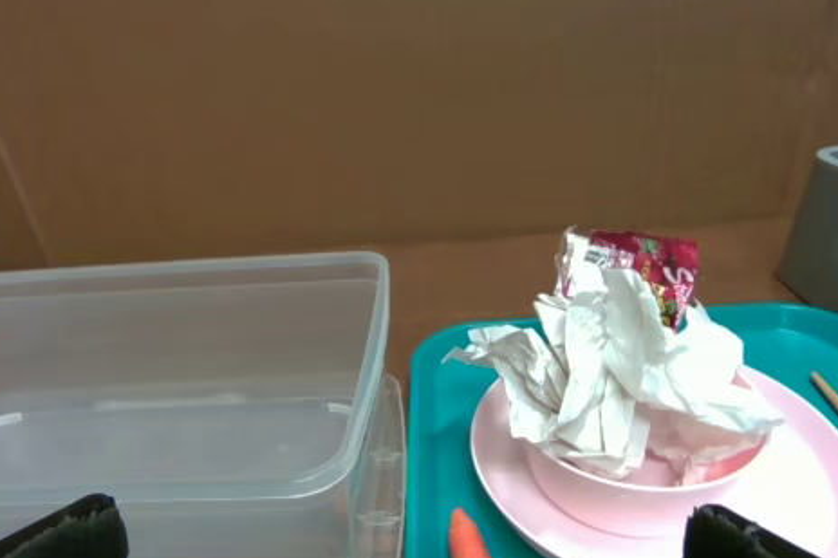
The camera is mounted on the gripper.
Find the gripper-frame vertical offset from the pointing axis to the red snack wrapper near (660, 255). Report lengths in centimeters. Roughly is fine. You'd move 3 centimeters down.
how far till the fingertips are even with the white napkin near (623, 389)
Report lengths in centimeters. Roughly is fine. Roughly 15 centimeters ahead of the tips.
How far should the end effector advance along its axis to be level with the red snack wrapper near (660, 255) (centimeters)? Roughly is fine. Around 21 centimeters forward.
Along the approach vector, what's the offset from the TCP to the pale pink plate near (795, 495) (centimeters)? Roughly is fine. 14 centimeters or so.
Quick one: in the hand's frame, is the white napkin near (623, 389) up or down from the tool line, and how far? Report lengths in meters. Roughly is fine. It's 0.07 meters down.
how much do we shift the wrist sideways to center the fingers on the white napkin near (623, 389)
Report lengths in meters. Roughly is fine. From here, 0.10 meters right.
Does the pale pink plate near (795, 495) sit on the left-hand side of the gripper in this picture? no
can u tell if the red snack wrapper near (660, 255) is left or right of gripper It's right for the red snack wrapper near (660, 255).
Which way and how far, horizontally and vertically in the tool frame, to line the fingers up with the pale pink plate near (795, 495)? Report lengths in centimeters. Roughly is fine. Move 19 centimeters right and 13 centimeters down.
